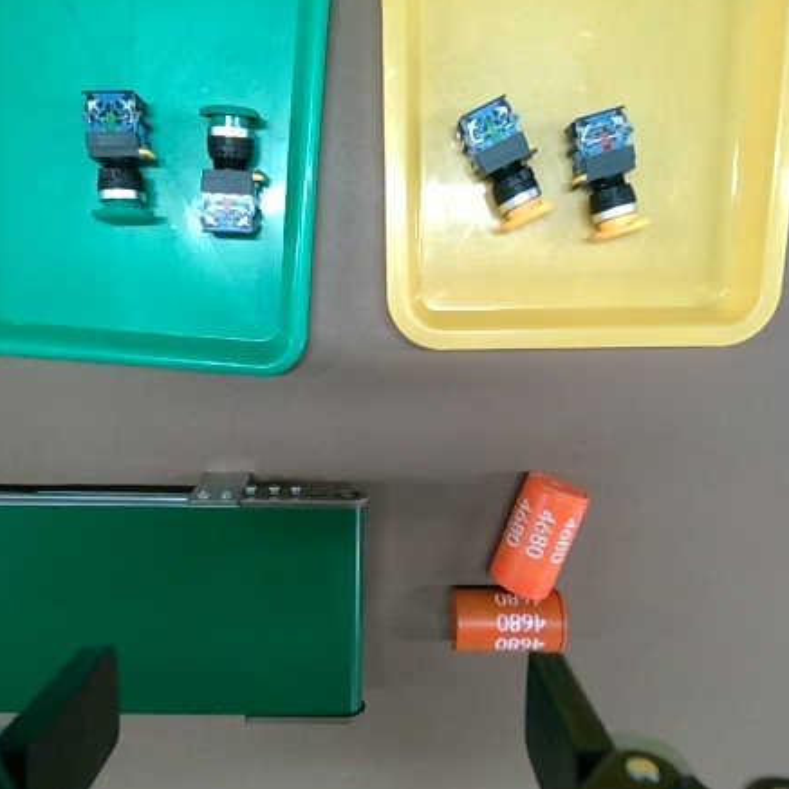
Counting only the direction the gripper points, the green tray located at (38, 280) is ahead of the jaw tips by 13.2 inches.
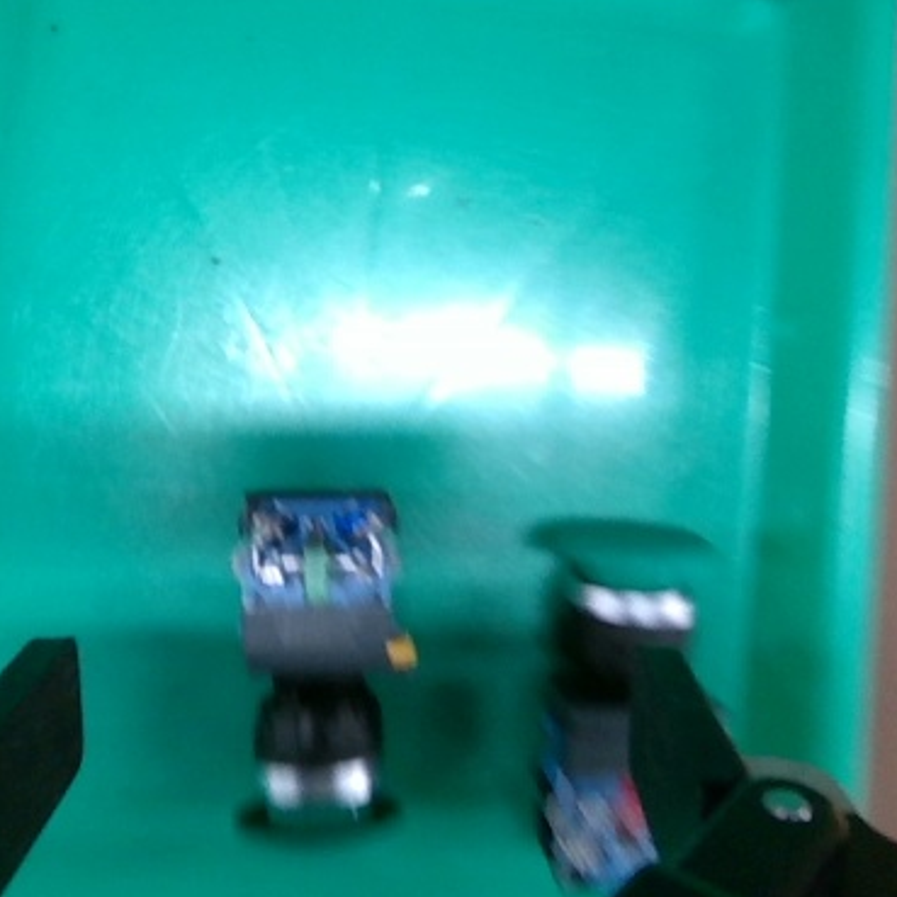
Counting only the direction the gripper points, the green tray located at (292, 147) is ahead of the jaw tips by 3.7 inches.
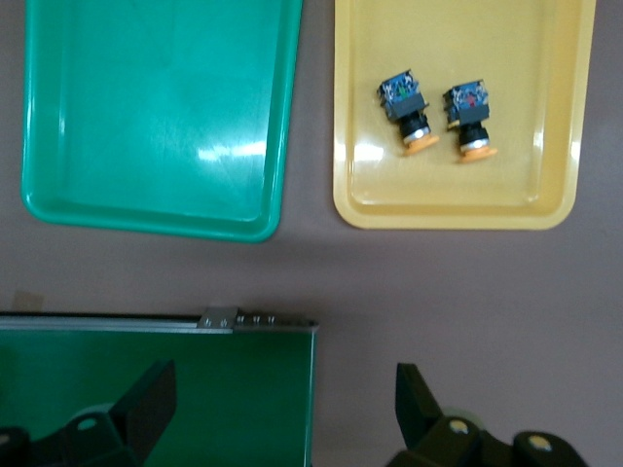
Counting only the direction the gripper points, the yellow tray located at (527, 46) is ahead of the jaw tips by 10.6 inches.
